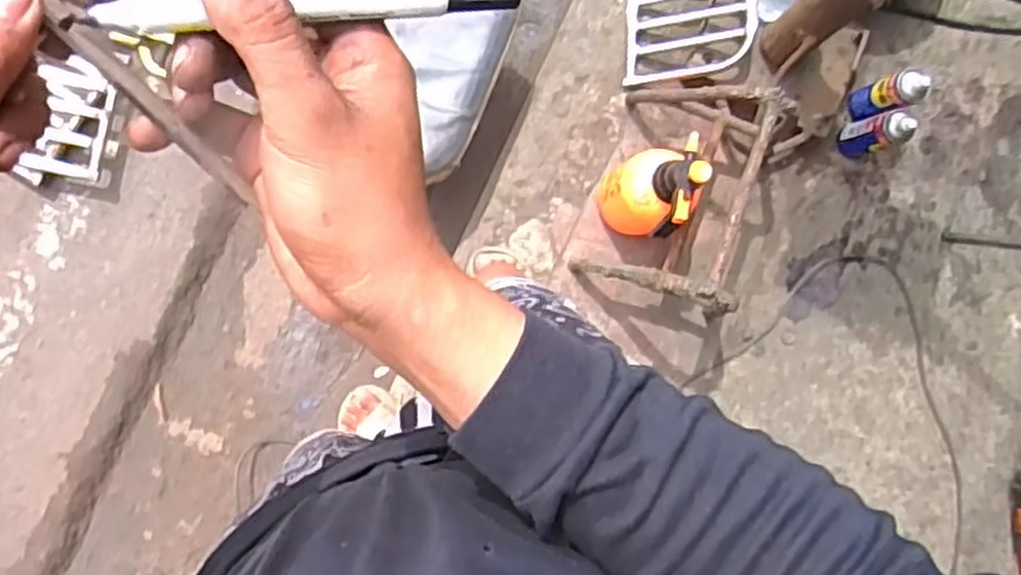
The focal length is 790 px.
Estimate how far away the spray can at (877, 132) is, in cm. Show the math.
Opposite edges: (836, 146), (919, 123)
Real span ≈ 16.0 cm
Apparent span = √((919 - 836)² + (146 - 123)²) = 86 px
Depth = focal length · real span / apparent span = 790 · 16.0 / 86 = 147.0 cm
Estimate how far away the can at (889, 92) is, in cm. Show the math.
Opposite edges: (846, 106), (932, 79)
Real span ≈ 17.0 cm
Apparent span = √((932 - 846)² + (106 - 79)²) = 90 px
Depth = focal length · real span / apparent span = 790 · 17.0 / 90 = 149.2 cm
